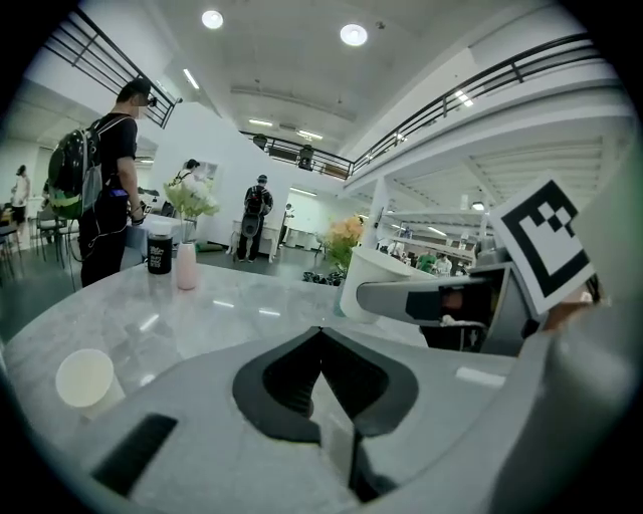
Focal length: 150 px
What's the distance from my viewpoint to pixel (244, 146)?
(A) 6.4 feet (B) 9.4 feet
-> B
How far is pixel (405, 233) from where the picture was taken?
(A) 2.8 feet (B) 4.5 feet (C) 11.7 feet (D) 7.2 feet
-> D
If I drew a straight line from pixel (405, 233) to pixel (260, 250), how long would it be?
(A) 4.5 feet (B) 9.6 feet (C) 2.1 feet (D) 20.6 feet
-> B
